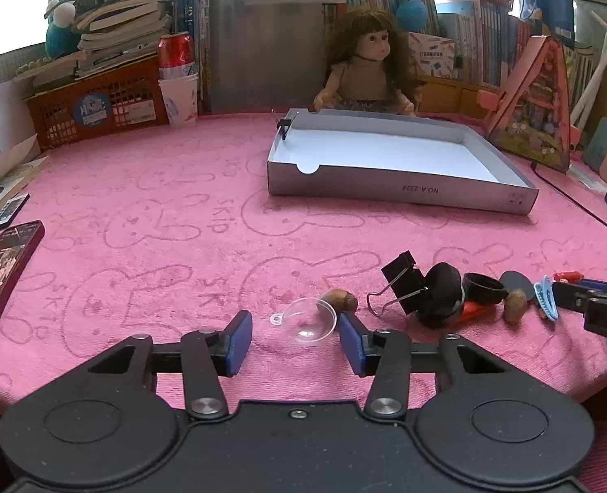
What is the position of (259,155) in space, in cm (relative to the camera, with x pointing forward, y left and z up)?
(37.9, 5.6, 11.7)

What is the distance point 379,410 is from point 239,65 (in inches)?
24.57

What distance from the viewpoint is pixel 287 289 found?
20.3 centimetres

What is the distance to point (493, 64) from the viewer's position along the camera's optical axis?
1.796ft

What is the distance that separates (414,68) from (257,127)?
33.4 centimetres

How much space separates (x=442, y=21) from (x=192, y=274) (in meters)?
0.743

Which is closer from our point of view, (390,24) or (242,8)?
(390,24)

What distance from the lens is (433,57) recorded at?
526 mm

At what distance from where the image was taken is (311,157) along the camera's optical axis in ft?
1.202

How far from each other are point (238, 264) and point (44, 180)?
42.6cm

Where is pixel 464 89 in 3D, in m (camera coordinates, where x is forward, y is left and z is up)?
(0.559, -0.370, 0.357)

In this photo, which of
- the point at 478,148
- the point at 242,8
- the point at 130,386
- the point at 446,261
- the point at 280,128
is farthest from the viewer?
the point at 242,8

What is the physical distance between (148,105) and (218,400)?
62.9 cm

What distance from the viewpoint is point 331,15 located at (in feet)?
1.559

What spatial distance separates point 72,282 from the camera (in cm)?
19.8

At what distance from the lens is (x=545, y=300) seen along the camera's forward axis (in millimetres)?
174

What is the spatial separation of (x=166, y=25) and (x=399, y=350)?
0.633 m

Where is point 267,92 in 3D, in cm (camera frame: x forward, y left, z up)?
(55.3, 7.1, 30.9)

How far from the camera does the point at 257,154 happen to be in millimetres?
382

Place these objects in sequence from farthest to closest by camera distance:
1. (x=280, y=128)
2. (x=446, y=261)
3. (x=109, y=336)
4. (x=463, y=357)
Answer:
1. (x=280, y=128)
2. (x=446, y=261)
3. (x=109, y=336)
4. (x=463, y=357)

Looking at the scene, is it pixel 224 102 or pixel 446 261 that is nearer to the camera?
pixel 446 261

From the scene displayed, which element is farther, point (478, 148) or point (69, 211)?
point (478, 148)

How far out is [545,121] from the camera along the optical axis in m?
0.392
